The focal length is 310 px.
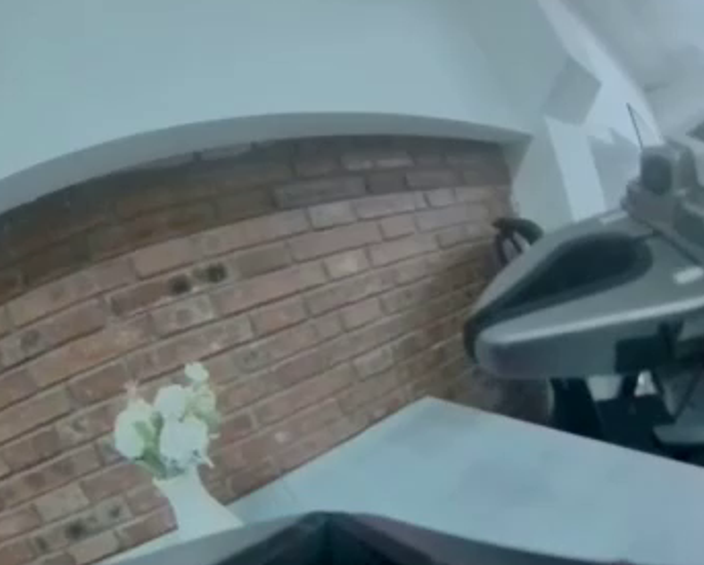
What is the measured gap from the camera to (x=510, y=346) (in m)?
0.121

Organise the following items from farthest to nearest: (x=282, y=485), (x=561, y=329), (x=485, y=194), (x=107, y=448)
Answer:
(x=485, y=194)
(x=282, y=485)
(x=107, y=448)
(x=561, y=329)

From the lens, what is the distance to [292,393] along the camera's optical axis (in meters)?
0.606

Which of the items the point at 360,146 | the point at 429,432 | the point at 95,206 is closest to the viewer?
the point at 95,206

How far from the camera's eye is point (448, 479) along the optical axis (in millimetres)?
445

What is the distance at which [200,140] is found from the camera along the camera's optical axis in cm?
51.4

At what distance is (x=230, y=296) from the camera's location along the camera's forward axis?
0.572 metres

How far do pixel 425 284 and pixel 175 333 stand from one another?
622mm

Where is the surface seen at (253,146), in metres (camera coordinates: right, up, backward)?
(-0.200, 0.295, -0.640)

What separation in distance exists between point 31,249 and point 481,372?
45.90 inches

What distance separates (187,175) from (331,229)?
320mm

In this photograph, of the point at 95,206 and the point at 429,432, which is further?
the point at 429,432

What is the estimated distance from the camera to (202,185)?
1.884 feet

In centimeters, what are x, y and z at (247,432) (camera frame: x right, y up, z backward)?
(-20.7, -29.4, -54.1)

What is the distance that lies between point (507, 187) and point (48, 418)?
1.462m

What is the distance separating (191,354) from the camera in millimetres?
516

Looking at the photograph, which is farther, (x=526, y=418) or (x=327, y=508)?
(x=526, y=418)

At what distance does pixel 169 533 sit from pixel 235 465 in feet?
0.672

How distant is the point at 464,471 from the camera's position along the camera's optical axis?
1.492ft

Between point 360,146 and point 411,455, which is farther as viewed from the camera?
point 360,146

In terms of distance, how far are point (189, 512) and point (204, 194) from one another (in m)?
0.556

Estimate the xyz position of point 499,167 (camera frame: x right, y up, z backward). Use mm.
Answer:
(535, 433, -1115)

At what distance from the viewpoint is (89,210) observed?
45.8 centimetres
